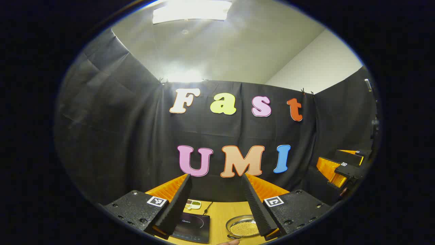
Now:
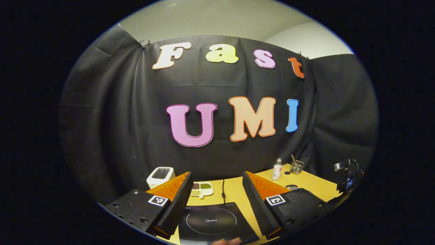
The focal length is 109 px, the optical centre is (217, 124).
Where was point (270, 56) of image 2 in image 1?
[267, 103]
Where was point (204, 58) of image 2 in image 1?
[209, 108]
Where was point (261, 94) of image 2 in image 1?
[251, 142]
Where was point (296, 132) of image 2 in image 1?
[286, 173]
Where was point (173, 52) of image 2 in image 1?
[186, 99]
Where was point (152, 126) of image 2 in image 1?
[165, 156]
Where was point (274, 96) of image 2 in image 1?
[264, 144]
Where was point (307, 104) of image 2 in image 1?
[302, 147]
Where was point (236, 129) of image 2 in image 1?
[225, 169]
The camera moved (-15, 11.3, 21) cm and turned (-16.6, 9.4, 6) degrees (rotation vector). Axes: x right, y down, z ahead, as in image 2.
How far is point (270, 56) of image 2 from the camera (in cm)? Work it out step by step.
In image 1: (267, 103)
Lens distortion: too large to triangulate
Depth by eye ≈ 64.0 cm
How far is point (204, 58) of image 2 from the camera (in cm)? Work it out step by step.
In image 1: (209, 108)
Lens distortion: too large to triangulate
Depth by eye ≈ 59.2 cm
